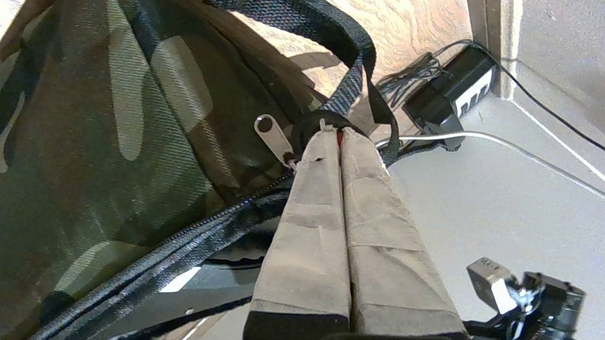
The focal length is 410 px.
(1) In this photo, does point (82, 332) lie less than 30 cm from the point the shot was taken from? Format: JSON
Solution: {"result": true}
(2) Point (519, 167) — depth in cm? Format: JSON
Solution: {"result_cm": 79.6}
(3) is point (42, 77) closer than 47 cm to the camera
Format: JSON
Solution: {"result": true}
(4) What's the spatial distance between point (70, 205) and point (42, 77) in cm? Format: JSON
Solution: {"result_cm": 7.4}
(5) Would point (90, 94) be more than 11 cm from the camera in this shot? Format: JSON
Solution: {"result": true}
(6) Which has the larger distance to the camera, point (432, 5) or point (70, 205)? Format: JSON
Solution: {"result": "point (432, 5)"}
